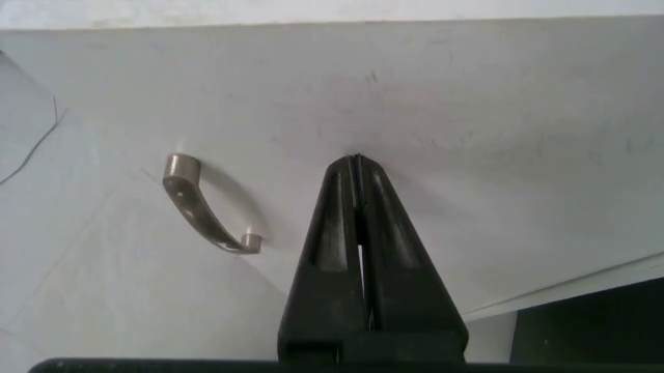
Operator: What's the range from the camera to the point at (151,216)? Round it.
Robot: 0.93 m.
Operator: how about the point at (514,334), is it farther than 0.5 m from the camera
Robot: Yes.
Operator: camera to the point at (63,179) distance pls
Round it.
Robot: 1.02 m.
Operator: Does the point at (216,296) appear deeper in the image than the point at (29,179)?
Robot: No.
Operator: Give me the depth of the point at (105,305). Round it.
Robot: 0.82 m.
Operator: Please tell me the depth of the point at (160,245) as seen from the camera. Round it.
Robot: 0.88 m.
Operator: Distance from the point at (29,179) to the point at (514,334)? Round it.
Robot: 1.43 m.
